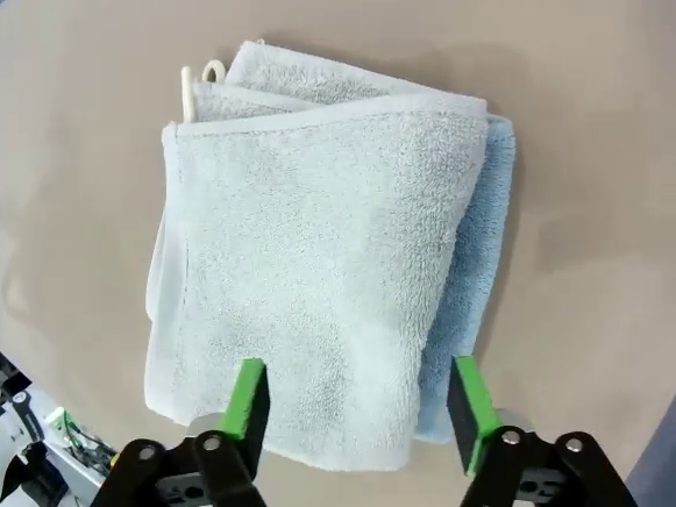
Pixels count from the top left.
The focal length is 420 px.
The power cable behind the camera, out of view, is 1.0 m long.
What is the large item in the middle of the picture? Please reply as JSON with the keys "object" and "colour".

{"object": "folded towel", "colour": "pale grey-white"}

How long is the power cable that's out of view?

1.0 m

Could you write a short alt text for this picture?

Folded pale and blue towels lie on a beige surface in front of a robot gripper.

Tell me: the surface at <197, 318> or the point near <310, 247>, which is nearer the camera?

point near <310, 247>

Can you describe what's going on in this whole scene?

Soft terry cloths are folded and stacked on a plain beige surface, with a pale one on top and a bluer one showing along the right side. Two black gripper fingers with green pads reach in from the bottom edge, and some machinery with wires shows in the lower left corner.

